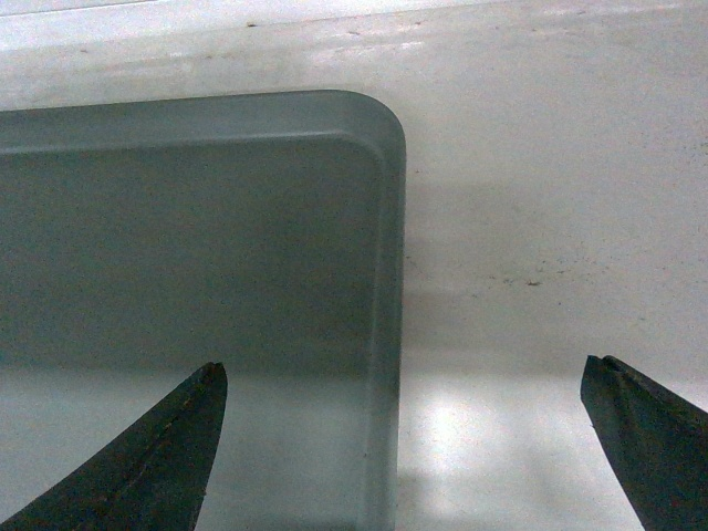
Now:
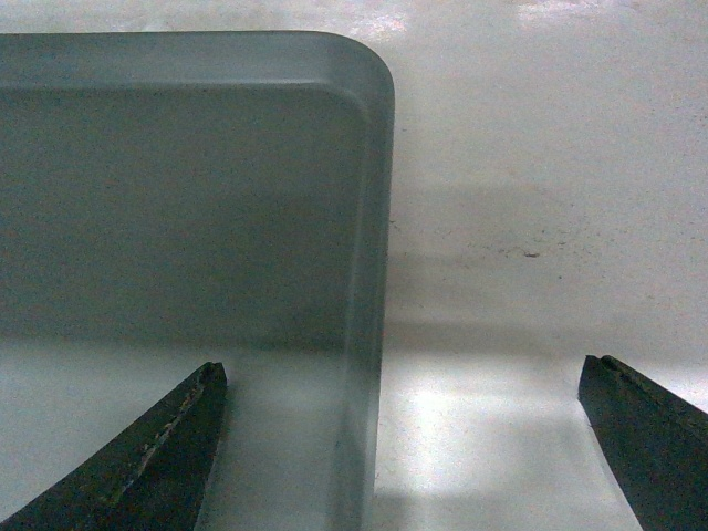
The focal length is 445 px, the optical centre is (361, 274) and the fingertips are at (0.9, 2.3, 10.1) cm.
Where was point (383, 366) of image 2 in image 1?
[401, 385]
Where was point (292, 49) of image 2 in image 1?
[313, 105]
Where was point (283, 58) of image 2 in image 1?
[306, 113]
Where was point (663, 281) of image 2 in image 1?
[654, 304]
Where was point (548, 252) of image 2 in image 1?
[548, 281]
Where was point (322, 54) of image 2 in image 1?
[340, 109]
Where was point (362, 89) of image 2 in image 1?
[376, 137]
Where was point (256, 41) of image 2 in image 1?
[281, 101]
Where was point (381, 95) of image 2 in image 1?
[393, 143]
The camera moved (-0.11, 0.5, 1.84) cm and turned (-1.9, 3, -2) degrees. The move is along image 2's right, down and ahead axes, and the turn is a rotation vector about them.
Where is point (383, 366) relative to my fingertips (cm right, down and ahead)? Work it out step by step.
Same point in image 1: (401, 385)
Lens distortion: small
Corrected for the turn = (401, 385) rotated by (1.9, -3, 2) degrees = (374, 370)
Disparity in x = 374 - 383 = -9 px, too small to triangulate
Depth ≈ 10.8 cm
Right of the camera = (x - centre x) * depth / focal length = (383 - 361) * 10.8 / 445 = 0.5 cm
Down from the camera = (y - centre y) * depth / focal length = (366 - 274) * 10.8 / 445 = 2.2 cm
Offset = (right, down, depth) - fingertips = (0.5, 2.2, 10.8) - (0.9, 2.3, 10.1) = (-0.4, -0.1, 0.7) cm
Is that point where the fingertips would close? maybe
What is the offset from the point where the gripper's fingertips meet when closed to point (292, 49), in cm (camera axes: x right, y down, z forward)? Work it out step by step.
Same point in image 1: (313, 105)
Lens distortion: small
Corrected for the turn = (313, 105) rotated by (1.9, -3, 2) degrees = (295, 85)
Disparity in y = 85 - 49 = 36 px
Pixels from centre = 85 - 274 = -189 px
Depth = (focal length * move down - pixels from centre * move ahead) / disparity = (445 * 0.5 - (-189) * 1.84) / 36 = (222.5 - (-347.76)) / 36 = 570.26 / 36 = 15.8 cm
Right of the camera = (x - centre x) * depth / focal length = (292 - 361) * 15.8 / 445 = -2.4 cm
Down from the camera = (y - centre y) * depth / focal length = (49 - 274) * 15.8 / 445 = -8.0 cm
Offset = (right, down, depth) - fingertips = (-2.4, -8.0, 15.8) - (0.9, 2.3, 10.1) = (-3.3, -10.3, 5.7) cm
Is that point where the fingertips would close? no
